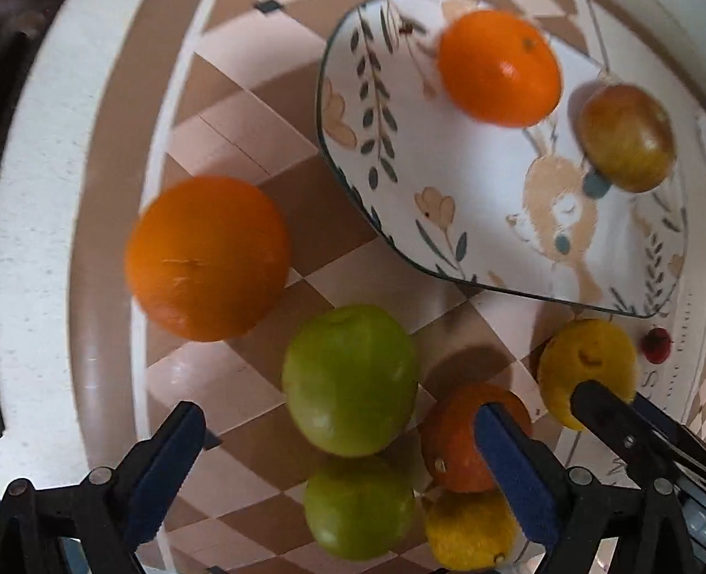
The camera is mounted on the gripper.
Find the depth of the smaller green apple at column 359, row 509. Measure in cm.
~12 cm.
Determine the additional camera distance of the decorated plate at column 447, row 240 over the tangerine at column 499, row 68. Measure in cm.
~4 cm.
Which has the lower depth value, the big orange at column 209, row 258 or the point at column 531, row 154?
The big orange at column 209, row 258.
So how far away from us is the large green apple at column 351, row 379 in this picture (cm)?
~11 cm.
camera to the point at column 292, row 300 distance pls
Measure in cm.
~15 cm.
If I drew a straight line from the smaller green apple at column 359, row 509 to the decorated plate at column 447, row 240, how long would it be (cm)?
~12 cm.
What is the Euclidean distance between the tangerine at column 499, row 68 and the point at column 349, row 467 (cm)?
~18 cm.
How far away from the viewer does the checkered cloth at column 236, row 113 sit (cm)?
~14 cm.
